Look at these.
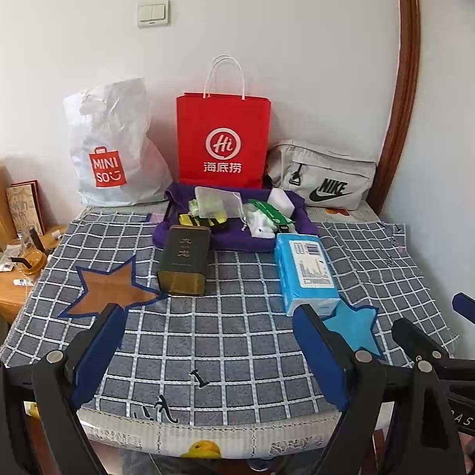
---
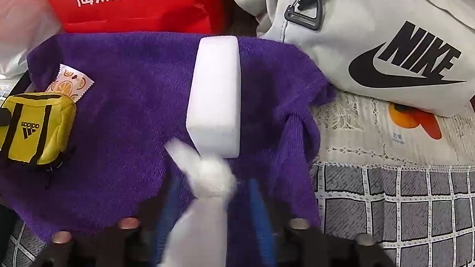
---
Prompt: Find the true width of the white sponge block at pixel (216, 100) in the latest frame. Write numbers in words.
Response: Three centimetres.

